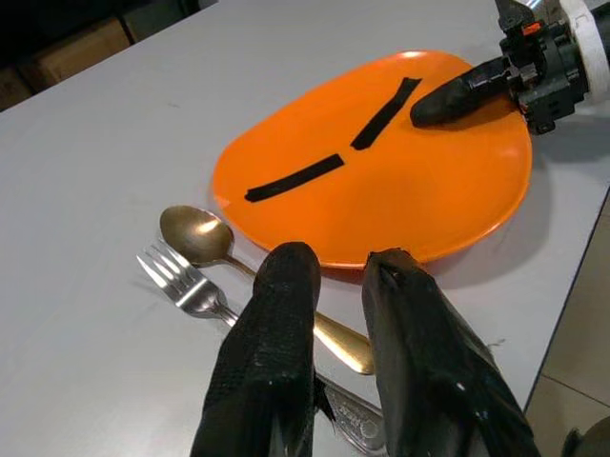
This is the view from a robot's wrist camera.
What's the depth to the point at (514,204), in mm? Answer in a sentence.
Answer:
Relative to the camera, the point at (514,204) sits at a depth of 212 mm.
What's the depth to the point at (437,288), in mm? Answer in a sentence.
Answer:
Relative to the camera, the point at (437,288) sits at a depth of 75 mm.
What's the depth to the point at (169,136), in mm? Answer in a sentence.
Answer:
Relative to the camera, the point at (169,136) sits at a depth of 394 mm.
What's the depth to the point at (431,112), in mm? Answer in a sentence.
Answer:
Relative to the camera, the point at (431,112) sits at a depth of 287 mm.
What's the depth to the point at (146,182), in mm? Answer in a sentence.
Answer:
Relative to the camera, the point at (146,182) sits at a depth of 344 mm.
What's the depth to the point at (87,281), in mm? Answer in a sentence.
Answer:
Relative to the camera, the point at (87,281) sits at a depth of 274 mm.
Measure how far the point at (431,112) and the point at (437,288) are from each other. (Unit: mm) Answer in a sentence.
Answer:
distance from the point at (431,112) to the point at (437,288) is roughly 242 mm
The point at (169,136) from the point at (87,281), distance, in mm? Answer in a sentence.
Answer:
The estimated distance from the point at (87,281) to the point at (169,136) is 178 mm.
